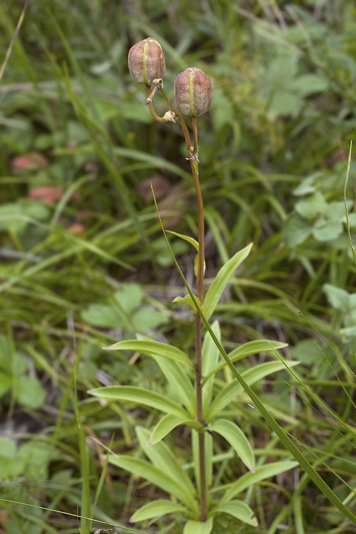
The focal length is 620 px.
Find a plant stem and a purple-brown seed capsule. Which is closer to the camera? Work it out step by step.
Plant stem: at (200, 284), depth ≈ 35.3 cm
Purple-brown seed capsule: at (193, 92), depth ≈ 31.0 cm
Comparison: 31.0 < 35.3
Closer: purple-brown seed capsule
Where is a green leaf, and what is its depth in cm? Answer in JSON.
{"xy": [140, 398], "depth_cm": 38.0}
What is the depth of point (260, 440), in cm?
51.3
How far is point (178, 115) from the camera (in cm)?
31.2
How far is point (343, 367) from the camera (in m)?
0.482
